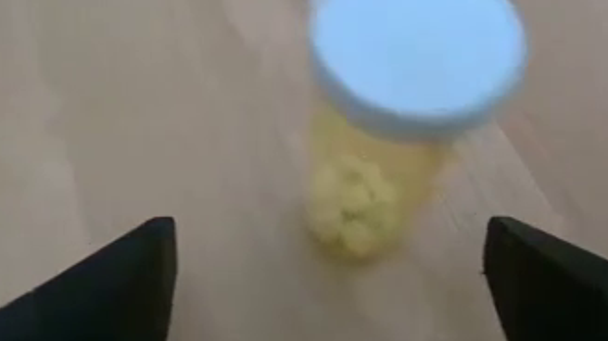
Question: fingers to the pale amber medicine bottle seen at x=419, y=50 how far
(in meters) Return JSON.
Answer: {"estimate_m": 0.048}

